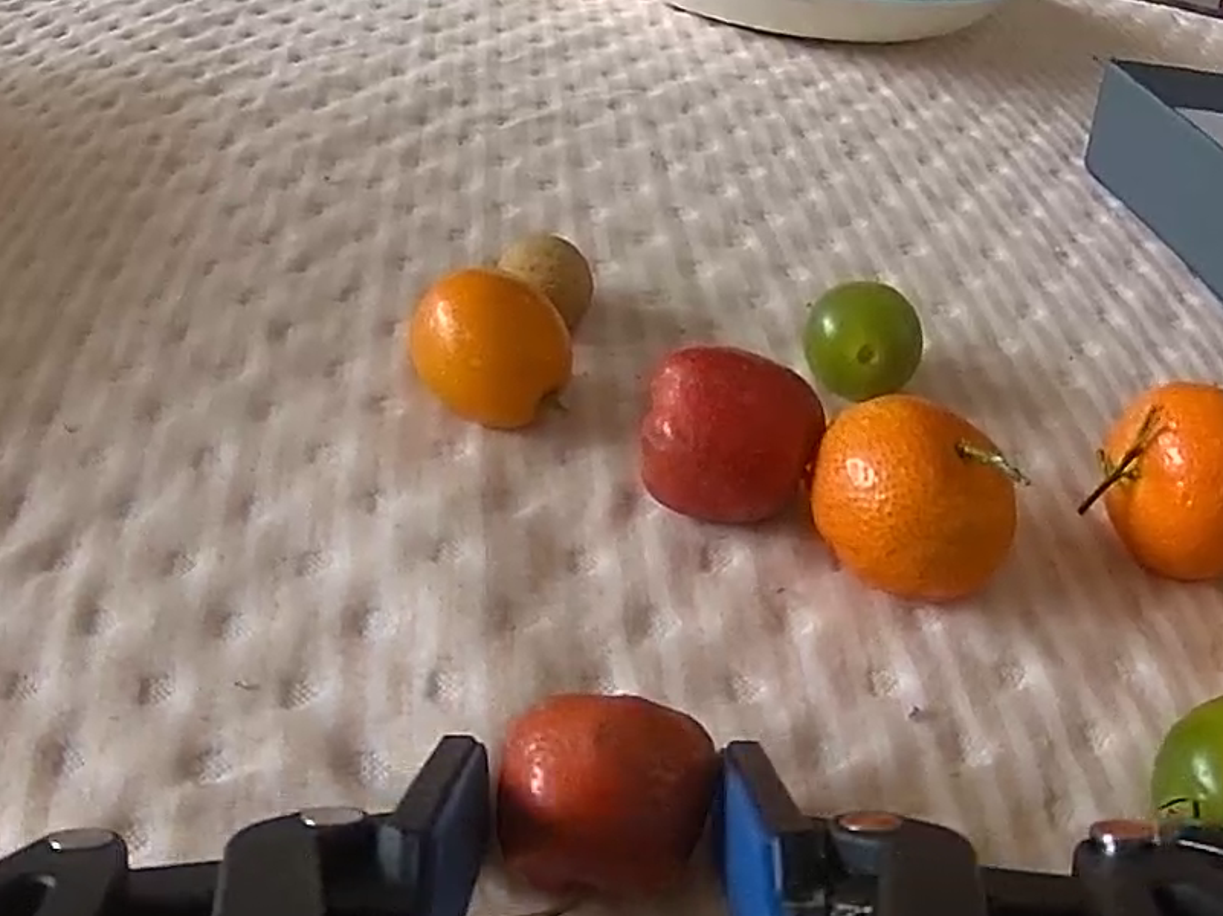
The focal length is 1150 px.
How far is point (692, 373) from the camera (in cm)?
20.7
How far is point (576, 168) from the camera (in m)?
0.33
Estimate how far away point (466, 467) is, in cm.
22.6
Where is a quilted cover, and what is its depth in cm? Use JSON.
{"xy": [72, 402], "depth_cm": 23.4}
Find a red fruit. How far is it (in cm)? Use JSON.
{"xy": [602, 809], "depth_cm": 14.1}
